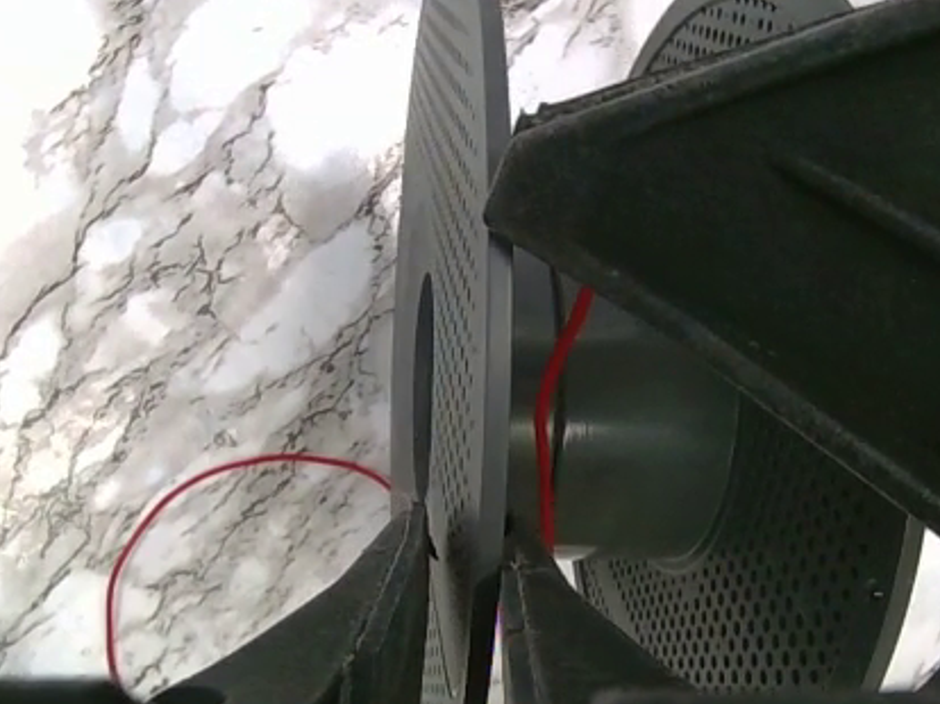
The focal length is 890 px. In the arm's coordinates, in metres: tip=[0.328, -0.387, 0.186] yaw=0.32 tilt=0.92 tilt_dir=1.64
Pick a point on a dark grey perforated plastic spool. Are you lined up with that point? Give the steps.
Dark grey perforated plastic spool: pixel (795, 598)
Going straight down, the gripper lands at: (462, 533)
Offset right in the image: about 0.073 m
Offset up in the image: about -0.018 m
Image right, in the arm's axes = (cos(yaw), sin(yaw)) = (cos(0.32), sin(0.32)) = (0.949, 0.315)
Image up, in the arm's axes = (-sin(yaw), cos(yaw)) = (-0.315, 0.949)
Move = offset right * image right + offset up * image up = 0.073 * (0.949, 0.315) + (-0.018) * (-0.315, 0.949) = (0.075, 0.006) m
Goal = tip + move = (0.328, -0.387) + (0.075, 0.006) = (0.403, -0.381) m
Distance to move = sqrt(0.075^2 + 0.006^2) = 0.075 m
Lined up (within 0.02 m)? 0.075 >= 0.02, so no
